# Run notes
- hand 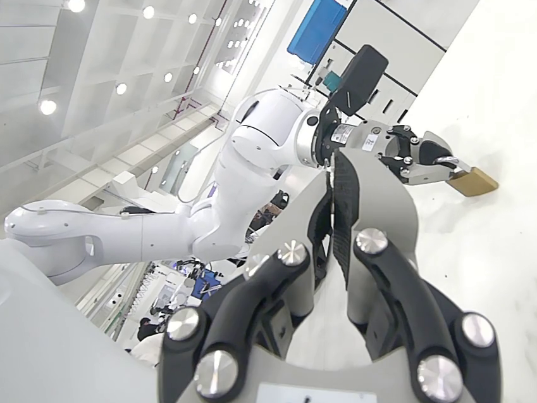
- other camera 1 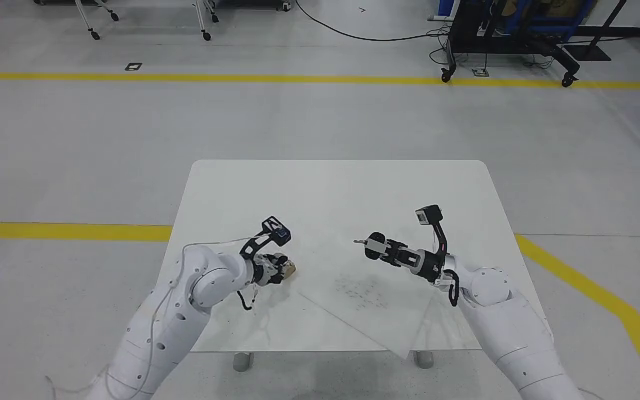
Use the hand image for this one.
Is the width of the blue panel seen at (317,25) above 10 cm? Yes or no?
Yes
